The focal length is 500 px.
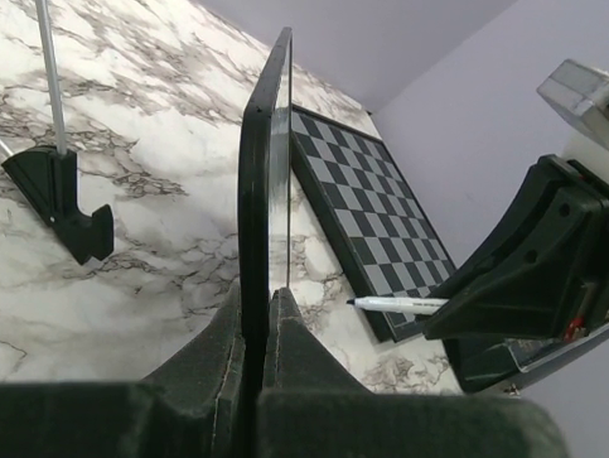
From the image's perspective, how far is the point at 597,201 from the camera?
26.9 centimetres

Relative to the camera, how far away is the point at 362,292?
51.6 cm

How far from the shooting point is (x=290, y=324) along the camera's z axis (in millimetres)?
110

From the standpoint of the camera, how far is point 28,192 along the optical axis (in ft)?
0.891

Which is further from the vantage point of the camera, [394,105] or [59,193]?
[394,105]

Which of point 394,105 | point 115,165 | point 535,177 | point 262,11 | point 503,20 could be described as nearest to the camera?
point 535,177

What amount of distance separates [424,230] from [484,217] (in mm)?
165

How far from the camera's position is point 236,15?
0.682 meters

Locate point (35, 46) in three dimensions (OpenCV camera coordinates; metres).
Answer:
(-0.198, -0.135, 0.356)

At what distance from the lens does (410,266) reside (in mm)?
624

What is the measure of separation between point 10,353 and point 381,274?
39.1 cm

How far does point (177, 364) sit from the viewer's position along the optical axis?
87 mm

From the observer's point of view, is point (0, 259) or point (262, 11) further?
point (262, 11)

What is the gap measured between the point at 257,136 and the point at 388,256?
0.509m

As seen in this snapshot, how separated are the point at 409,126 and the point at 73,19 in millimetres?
678

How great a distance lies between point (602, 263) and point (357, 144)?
0.480 m

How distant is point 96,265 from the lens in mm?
293

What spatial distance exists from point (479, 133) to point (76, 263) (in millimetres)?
762

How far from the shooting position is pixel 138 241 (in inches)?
13.00

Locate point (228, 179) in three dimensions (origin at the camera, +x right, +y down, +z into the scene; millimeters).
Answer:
(-71, -46, 459)

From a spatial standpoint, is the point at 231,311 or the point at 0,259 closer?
the point at 231,311

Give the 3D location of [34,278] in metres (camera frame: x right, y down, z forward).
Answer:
(-0.145, 0.026, 0.258)

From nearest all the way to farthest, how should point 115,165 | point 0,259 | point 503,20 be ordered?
point 0,259 < point 115,165 < point 503,20
